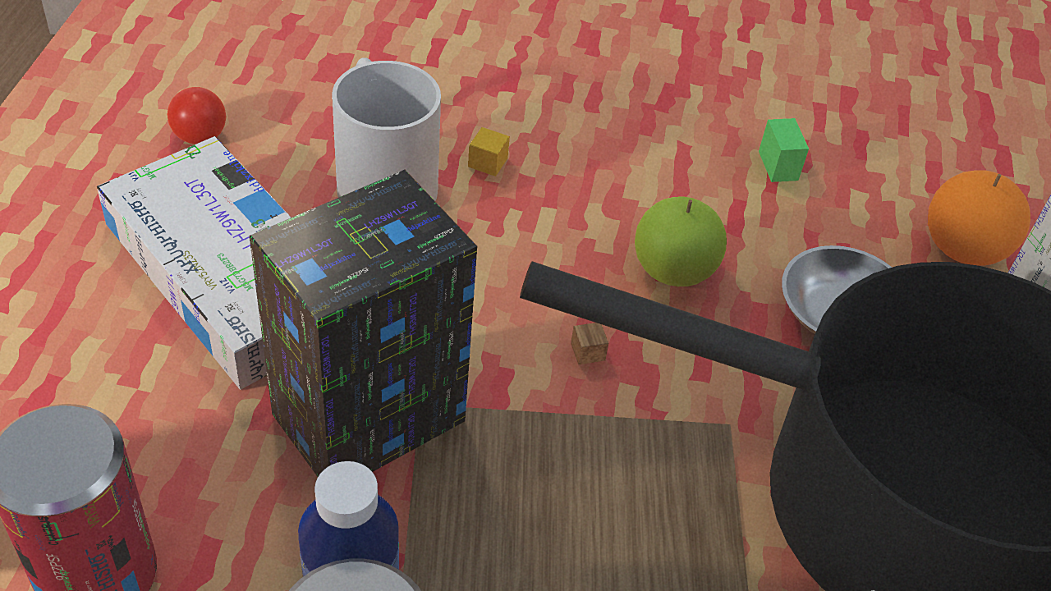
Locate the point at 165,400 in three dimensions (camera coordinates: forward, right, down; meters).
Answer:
(0.777, -0.228, 0.067)

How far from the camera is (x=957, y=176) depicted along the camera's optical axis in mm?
897

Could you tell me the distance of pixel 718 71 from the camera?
3.435ft

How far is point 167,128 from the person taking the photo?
94.6 centimetres

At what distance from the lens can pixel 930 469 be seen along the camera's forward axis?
0.78m

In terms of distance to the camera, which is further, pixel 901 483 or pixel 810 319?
pixel 810 319

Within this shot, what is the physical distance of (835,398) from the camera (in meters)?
0.82

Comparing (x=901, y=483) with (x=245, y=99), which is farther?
(x=245, y=99)

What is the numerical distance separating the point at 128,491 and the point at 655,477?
0.32 metres

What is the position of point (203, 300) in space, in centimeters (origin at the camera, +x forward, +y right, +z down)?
(78.4, -20.5, 0.3)

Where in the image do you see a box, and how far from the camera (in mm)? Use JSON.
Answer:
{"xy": [366, 322], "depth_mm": 646}

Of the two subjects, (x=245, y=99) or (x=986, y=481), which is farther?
(x=245, y=99)

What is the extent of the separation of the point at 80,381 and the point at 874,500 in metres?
0.49

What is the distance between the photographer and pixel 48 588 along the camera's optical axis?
641 millimetres

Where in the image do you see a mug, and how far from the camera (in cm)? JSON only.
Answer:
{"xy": [386, 106], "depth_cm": 90.4}

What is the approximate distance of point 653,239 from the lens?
843mm

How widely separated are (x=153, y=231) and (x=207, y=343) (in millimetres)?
87

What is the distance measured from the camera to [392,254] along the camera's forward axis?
653 mm

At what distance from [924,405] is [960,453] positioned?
0.04 m
